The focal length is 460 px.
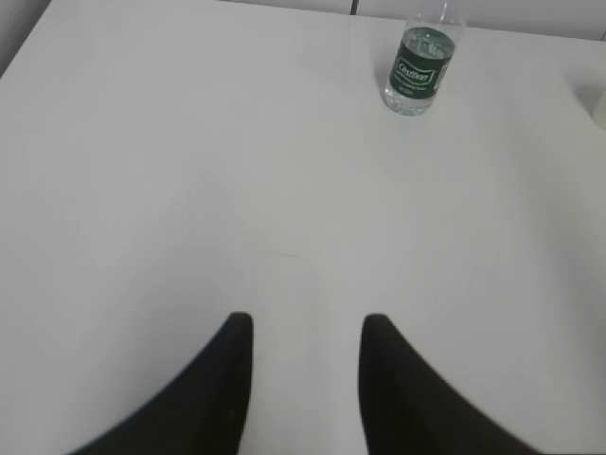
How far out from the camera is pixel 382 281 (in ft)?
1.304

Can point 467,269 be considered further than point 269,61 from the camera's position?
No

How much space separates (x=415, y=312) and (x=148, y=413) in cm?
33.2

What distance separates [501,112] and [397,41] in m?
0.174

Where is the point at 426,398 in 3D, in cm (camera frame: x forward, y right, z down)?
(8.0, 2.1, 3.2)

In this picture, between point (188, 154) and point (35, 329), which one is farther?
point (188, 154)

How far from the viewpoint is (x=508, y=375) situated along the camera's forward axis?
1.170ft

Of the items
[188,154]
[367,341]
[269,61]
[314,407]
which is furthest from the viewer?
[269,61]

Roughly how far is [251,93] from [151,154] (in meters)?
0.142

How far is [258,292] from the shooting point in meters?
0.379

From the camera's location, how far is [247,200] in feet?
1.435

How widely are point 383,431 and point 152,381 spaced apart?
274mm

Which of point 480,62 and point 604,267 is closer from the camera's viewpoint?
point 604,267

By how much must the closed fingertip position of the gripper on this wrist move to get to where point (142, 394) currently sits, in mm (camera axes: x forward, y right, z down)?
(201, -112, 94)

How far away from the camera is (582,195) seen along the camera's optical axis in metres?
0.485

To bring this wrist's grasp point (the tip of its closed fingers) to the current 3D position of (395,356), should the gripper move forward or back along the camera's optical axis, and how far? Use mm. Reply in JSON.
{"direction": "back", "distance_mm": 26}

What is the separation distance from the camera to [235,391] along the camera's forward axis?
93 millimetres

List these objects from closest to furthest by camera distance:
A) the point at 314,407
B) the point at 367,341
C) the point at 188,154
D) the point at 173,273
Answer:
1. the point at 367,341
2. the point at 314,407
3. the point at 173,273
4. the point at 188,154

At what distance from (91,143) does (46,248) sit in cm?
12.5

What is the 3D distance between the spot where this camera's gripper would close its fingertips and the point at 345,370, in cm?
24.3

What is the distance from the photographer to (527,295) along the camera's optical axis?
40.3 centimetres

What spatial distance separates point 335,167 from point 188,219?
15.7 centimetres

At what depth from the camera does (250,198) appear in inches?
17.30

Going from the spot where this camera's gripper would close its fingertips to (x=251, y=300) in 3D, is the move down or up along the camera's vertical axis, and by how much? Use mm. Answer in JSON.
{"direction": "down", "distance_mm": 40}

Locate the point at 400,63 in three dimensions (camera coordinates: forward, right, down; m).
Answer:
(0.488, 0.101, -0.155)

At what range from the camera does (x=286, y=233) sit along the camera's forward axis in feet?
1.372

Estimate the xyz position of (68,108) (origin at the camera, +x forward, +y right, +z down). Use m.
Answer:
(0.490, -0.244, -0.108)
